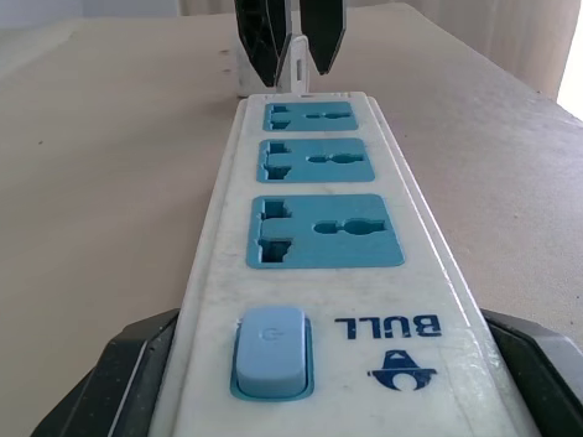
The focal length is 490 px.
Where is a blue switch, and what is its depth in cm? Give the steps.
Position in the image: (272, 353)
Endpoints: (234, 353), (310, 353)
Size in the image = 310 − 234 = 76 px
True size ≈ 1.1 cm
Distance = focal length × true size / size in the image = 490 × 1.1 / 76 = 7.1 cm
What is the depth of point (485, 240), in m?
0.168
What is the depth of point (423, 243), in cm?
10.6
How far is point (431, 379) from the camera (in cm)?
7.3
